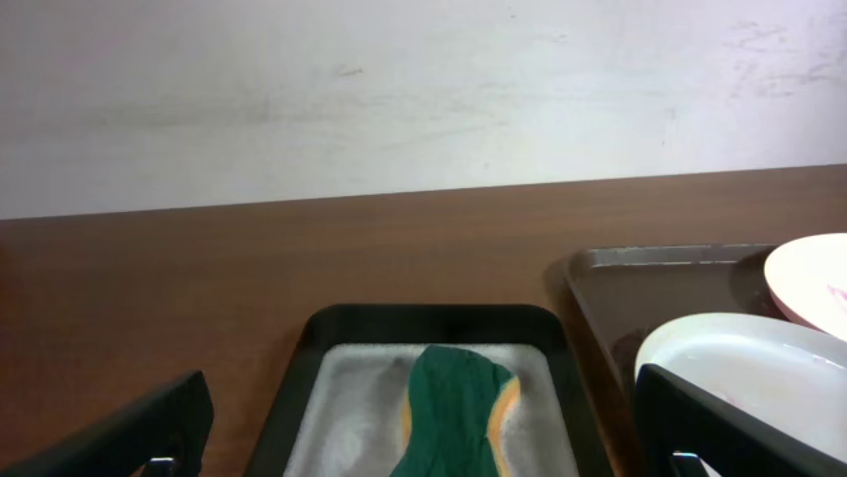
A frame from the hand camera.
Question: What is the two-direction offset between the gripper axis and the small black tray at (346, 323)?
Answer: You'd move 0.063 m to the left and 0.138 m down.

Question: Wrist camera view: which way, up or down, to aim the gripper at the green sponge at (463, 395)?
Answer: In the picture, down.

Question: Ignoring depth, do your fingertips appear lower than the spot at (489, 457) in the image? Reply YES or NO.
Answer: NO.

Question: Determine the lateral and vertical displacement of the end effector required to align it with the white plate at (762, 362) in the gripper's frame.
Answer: The sideways and vertical offset from the gripper's axis to the white plate at (762, 362) is 0.251 m to the right and 0.149 m down.

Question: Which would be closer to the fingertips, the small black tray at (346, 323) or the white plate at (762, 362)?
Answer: That would be the small black tray.

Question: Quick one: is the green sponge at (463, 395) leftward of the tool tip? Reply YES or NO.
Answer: NO

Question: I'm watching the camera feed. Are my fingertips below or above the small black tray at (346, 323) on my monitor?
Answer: In the 2D image, the fingertips are below the small black tray at (346, 323).

